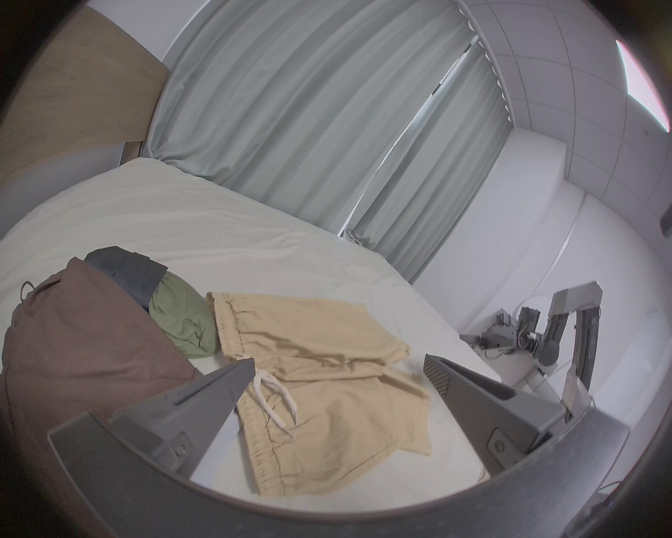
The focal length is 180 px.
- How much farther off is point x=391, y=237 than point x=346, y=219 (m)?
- 0.38 m
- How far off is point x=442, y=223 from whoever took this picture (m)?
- 1.90 m
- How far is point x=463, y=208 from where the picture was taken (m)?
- 1.88 m
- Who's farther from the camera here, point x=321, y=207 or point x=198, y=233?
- Point x=321, y=207
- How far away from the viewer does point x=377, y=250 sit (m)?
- 1.80 m
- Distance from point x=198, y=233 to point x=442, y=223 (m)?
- 2.24 m
